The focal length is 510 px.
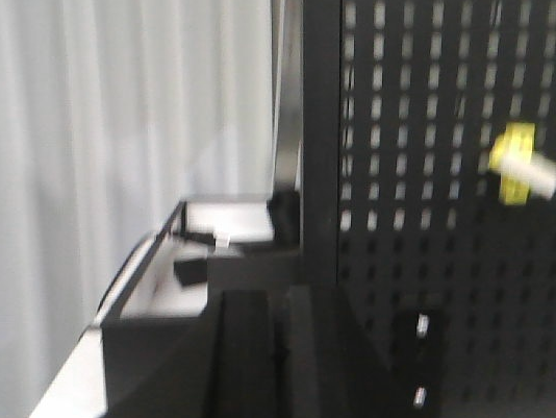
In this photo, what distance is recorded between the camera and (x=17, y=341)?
1.07 m

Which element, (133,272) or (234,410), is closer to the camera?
(234,410)

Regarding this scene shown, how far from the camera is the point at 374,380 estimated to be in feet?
0.26

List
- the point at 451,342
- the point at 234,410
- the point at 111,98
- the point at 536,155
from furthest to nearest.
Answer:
the point at 111,98, the point at 451,342, the point at 536,155, the point at 234,410

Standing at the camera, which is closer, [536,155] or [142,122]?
[536,155]

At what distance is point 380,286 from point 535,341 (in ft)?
0.34

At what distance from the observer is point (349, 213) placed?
301mm

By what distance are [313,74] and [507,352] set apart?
0.686 feet

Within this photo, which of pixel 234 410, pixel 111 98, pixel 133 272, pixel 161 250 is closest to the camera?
pixel 234 410

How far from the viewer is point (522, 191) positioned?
0.965 ft

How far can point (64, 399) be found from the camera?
38.4cm

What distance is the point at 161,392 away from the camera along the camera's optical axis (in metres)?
0.07

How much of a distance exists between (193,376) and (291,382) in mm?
15

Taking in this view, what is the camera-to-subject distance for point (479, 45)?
0.28m

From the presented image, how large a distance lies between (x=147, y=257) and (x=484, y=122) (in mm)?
321

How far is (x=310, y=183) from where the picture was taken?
29.6 cm

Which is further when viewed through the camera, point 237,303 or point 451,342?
point 451,342

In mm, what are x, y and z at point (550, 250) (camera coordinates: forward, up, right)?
(311, -25, 163)

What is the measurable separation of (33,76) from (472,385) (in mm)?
947

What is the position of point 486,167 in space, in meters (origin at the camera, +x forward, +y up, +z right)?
(0.297, 0.024, 0.120)

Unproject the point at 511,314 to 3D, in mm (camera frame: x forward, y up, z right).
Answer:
(320, -64, 143)

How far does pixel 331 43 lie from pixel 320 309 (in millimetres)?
209

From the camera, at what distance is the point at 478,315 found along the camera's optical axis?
0.32 metres
